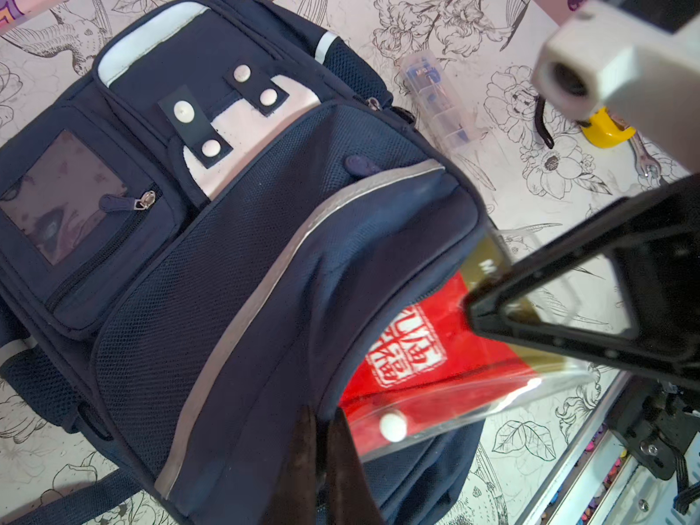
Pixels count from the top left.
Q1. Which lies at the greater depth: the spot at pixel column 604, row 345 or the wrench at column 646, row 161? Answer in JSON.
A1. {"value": "wrench at column 646, row 161"}

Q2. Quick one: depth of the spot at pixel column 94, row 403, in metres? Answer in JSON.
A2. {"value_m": 0.178}

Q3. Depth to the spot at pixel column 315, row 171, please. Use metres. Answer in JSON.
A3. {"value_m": 0.177}

